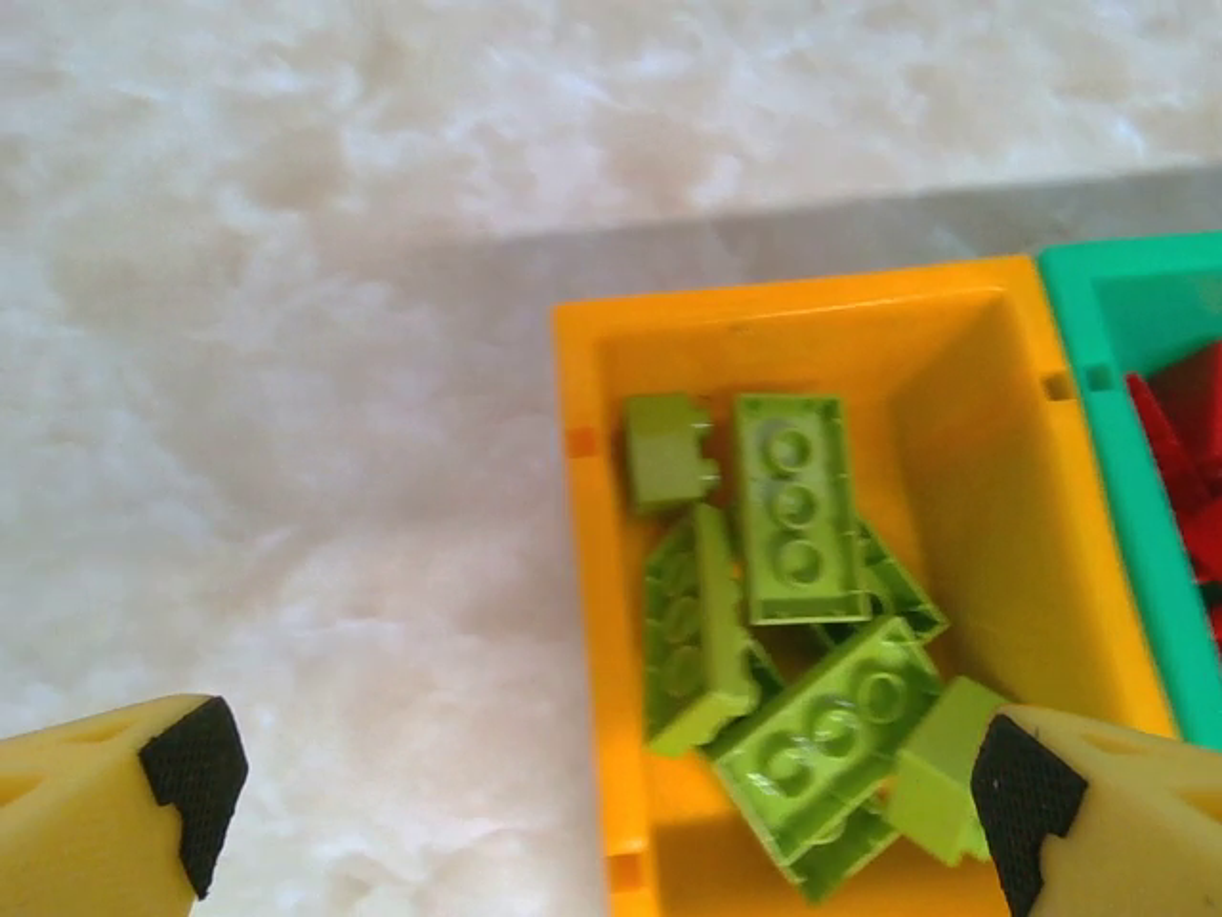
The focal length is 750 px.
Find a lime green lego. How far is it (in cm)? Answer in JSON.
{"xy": [795, 491], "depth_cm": 21.1}
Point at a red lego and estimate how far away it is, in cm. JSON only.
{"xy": [1177, 469], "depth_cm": 22.1}
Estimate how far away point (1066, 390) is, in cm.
17.4
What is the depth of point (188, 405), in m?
0.25
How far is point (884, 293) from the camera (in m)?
0.18
